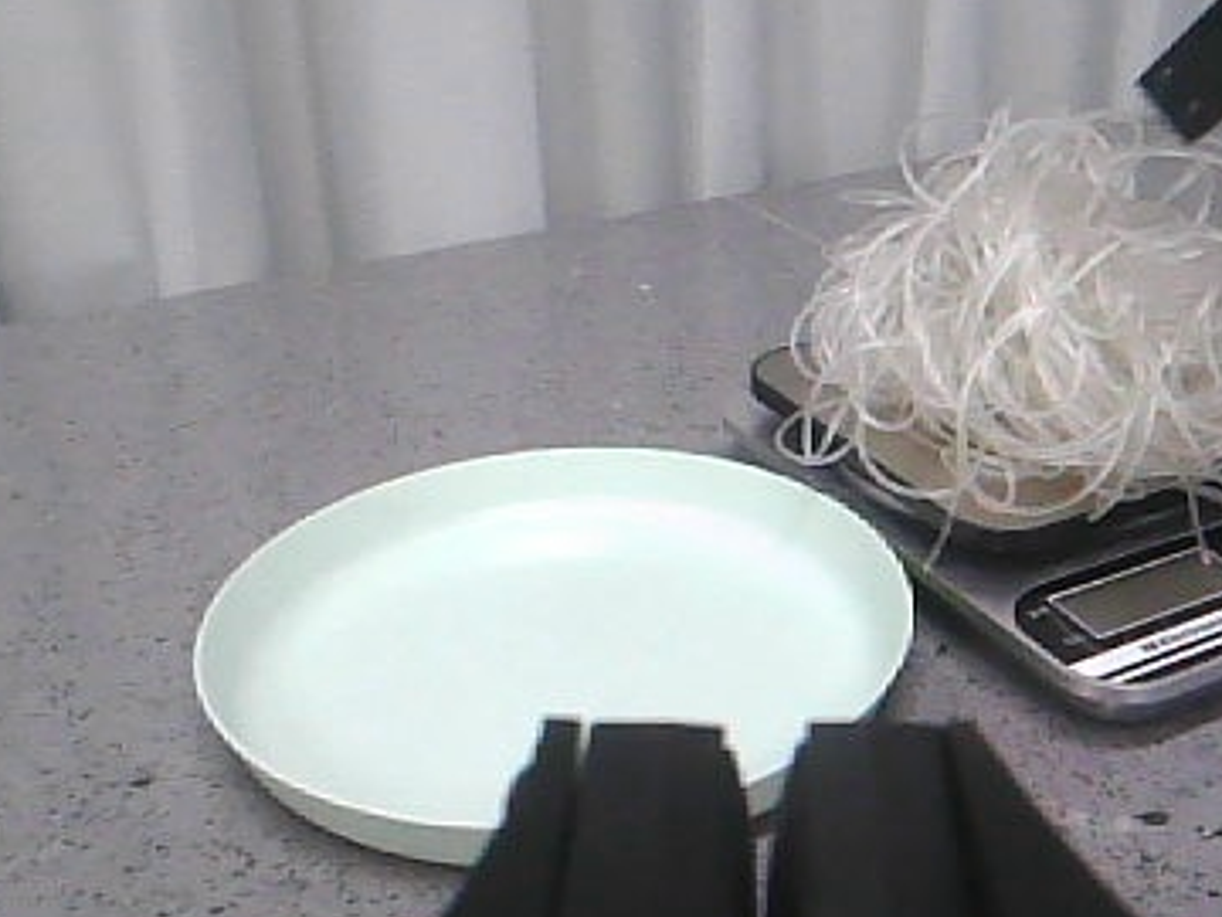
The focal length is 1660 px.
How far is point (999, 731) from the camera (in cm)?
41.6
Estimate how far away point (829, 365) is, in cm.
51.1
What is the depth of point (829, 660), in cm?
43.5
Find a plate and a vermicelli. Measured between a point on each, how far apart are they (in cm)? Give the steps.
Plate: pixel (554, 640), depth: about 45.1 cm
Vermicelli: pixel (1074, 324), depth: about 43.0 cm
Gap in the image plane: about 16.1 cm
Depth gap = 45.1 - 43.0 = 2.1 cm
Straight-line distance = sqrt(gap in the image plane^2 + depth gap^2) = sqrt(16.1^2 + 2.1^2) = 16.2 cm
